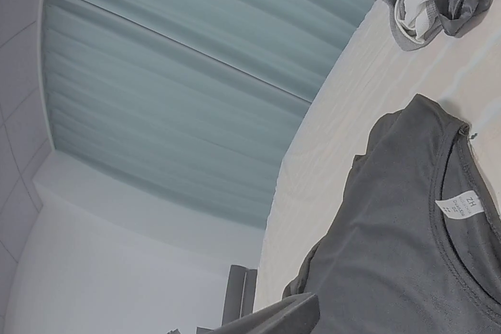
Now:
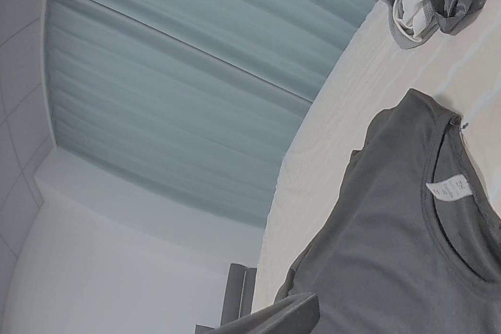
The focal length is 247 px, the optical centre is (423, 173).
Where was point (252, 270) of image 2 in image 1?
[252, 272]
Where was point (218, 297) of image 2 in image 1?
[219, 299]
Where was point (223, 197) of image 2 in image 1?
[223, 199]
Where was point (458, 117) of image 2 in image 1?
[467, 126]
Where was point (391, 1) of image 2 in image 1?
[392, 1]
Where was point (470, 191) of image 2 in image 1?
[481, 209]
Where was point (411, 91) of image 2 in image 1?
[417, 97]
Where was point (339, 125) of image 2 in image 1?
[339, 129]
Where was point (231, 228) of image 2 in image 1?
[231, 229]
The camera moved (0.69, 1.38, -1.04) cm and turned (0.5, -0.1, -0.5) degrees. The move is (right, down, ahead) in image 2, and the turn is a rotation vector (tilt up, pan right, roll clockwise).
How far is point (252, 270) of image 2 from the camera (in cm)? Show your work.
In image 1: (252, 272)
Lens distortion: too large to triangulate
Depth by eye ≈ 204.1 cm
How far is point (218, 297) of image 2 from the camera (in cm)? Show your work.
In image 1: (219, 299)
Lens distortion: too large to triangulate
Depth by eye ≈ 182.4 cm
